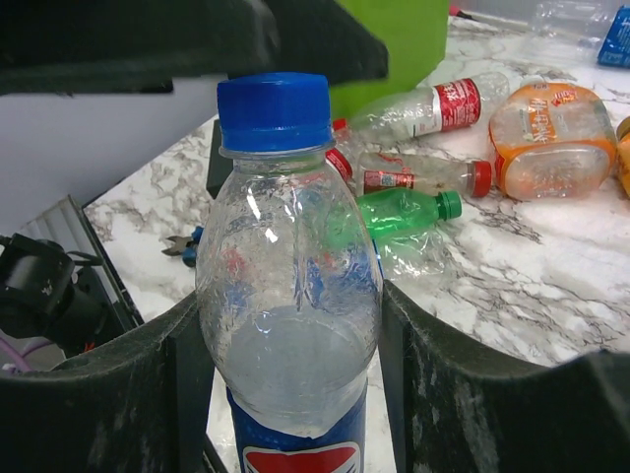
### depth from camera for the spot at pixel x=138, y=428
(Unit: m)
~0.070 m

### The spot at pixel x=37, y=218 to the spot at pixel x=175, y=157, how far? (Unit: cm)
~25.9 cm

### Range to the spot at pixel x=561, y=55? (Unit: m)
~0.553 m

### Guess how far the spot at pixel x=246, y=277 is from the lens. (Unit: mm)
~99 mm

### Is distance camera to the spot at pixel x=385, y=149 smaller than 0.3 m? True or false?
false

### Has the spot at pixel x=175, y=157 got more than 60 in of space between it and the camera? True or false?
false

